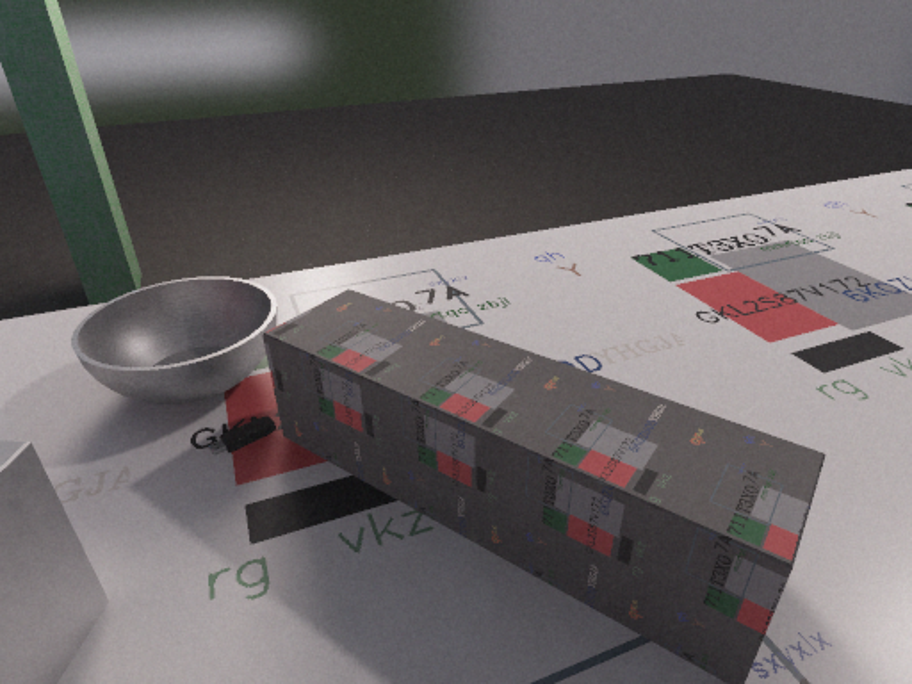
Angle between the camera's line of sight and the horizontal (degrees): 31
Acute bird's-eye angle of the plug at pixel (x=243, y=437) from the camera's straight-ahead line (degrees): 49
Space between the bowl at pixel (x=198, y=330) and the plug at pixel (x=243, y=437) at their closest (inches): 1.1
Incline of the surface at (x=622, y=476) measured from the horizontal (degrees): 0
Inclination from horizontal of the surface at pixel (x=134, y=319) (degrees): 68
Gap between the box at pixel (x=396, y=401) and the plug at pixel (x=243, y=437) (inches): 0.3
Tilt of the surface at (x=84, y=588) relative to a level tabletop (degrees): 90
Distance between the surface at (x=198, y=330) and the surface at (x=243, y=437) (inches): 4.7
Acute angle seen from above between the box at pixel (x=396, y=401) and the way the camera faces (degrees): 54
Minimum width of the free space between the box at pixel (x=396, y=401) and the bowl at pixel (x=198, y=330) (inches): 1.3
